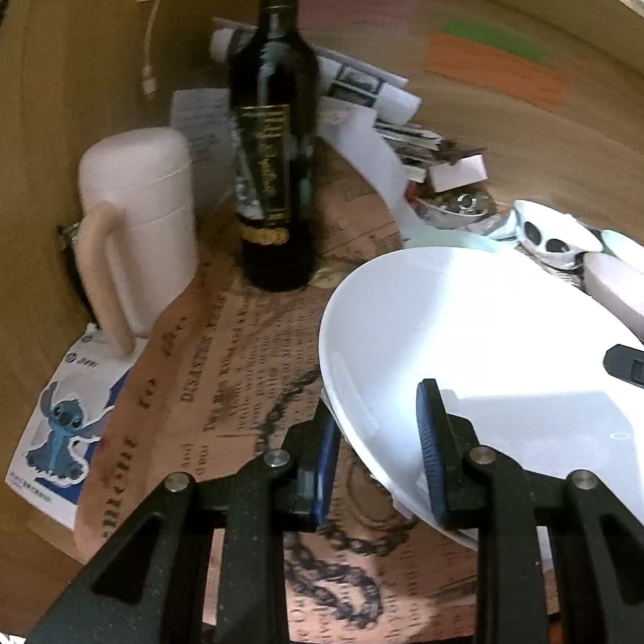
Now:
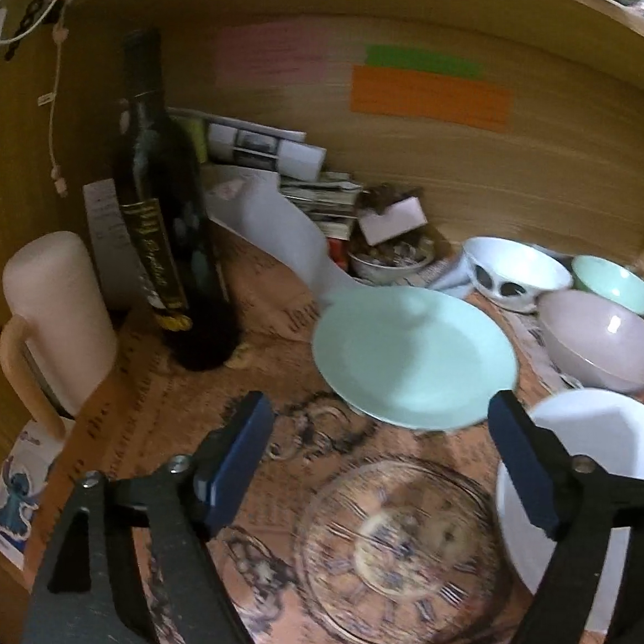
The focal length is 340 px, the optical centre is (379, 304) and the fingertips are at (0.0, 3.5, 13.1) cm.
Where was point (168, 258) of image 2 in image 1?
[282, 166]
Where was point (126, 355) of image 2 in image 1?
[202, 270]
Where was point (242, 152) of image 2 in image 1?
[342, 87]
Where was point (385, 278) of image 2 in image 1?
[449, 222]
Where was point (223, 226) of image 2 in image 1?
[333, 147]
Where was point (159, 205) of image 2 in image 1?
[288, 112]
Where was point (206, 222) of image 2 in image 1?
[316, 142]
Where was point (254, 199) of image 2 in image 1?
[356, 130]
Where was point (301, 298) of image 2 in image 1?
[387, 228]
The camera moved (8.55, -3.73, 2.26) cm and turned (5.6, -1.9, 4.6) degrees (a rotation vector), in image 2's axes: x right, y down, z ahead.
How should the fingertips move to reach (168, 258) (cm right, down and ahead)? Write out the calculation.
Match in image 1: (282, 166)
Lens distortion: too large to triangulate
Estimated depth ≈ 21.2 cm
Right of the camera ≈ -15.4 cm
Down from the camera ≈ -3.4 cm
From the fingertips = (right, down, depth) - fingertips = (-15.4, -3.4, 21.2) - (0.0, 3.5, 13.1) = (-15.4, -6.9, 8.1) cm
If I closed now, would that point be between the fingertips? no
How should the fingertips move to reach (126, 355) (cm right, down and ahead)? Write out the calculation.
Match in image 1: (202, 270)
Lens distortion: too large to triangulate
Estimated depth ≈ 23.6 cm
Right of the camera ≈ -22.4 cm
Down from the camera ≈ 4.5 cm
From the fingertips = (right, down, depth) - fingertips = (-22.4, 4.5, 23.6) - (0.0, 3.5, 13.1) = (-22.4, 1.0, 10.5) cm
If I closed now, would that point be between the fingertips? no
